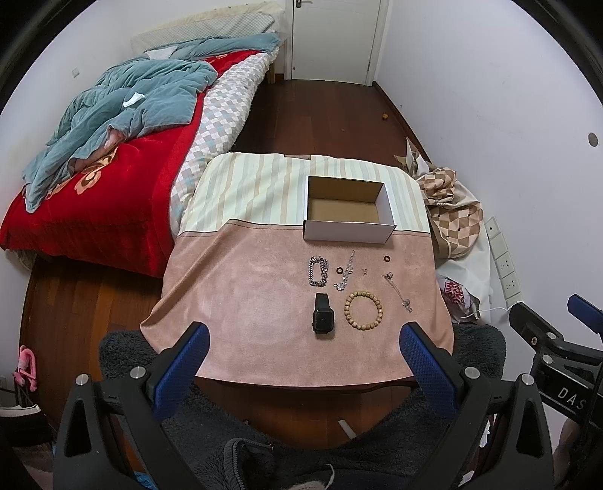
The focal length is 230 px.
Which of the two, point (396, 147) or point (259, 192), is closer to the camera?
point (259, 192)

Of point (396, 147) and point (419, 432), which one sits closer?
point (419, 432)

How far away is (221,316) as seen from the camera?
0.401 meters

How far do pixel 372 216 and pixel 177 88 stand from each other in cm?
83.8

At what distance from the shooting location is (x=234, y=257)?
45.6cm

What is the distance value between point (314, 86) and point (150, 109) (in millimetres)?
1848

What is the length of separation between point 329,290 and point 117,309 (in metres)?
1.002

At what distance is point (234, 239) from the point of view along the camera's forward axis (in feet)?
1.539

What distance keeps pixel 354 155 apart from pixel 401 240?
1.015 meters

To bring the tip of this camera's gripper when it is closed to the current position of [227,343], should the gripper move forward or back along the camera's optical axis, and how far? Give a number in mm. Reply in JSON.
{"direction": "forward", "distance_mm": 249}

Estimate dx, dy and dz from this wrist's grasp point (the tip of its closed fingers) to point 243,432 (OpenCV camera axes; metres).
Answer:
(-0.095, 0.248, 0.152)

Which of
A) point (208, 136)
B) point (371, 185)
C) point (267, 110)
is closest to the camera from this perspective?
point (371, 185)

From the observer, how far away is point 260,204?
506 mm

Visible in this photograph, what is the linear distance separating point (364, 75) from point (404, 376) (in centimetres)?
266.3

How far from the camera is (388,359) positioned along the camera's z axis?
377 millimetres

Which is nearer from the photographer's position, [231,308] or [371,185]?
[231,308]

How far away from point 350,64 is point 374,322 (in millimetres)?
2518

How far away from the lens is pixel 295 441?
0.639 meters

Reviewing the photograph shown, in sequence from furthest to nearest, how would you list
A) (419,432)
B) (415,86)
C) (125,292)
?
1. (415,86)
2. (125,292)
3. (419,432)

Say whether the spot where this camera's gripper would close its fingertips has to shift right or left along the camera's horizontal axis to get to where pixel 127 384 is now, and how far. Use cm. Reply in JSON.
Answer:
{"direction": "left", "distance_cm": 6.3}

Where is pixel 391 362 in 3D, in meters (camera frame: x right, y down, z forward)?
(0.164, 0.198, 0.374)

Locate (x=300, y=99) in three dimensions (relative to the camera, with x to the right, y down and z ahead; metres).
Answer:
(-0.019, -1.341, 1.667)

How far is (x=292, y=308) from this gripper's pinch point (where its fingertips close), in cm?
29.5

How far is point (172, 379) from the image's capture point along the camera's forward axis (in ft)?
0.228

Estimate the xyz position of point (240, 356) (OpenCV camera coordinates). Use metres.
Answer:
(-0.110, 0.177, 0.371)

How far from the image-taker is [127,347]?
30.8 cm

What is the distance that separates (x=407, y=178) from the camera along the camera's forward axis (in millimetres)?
579
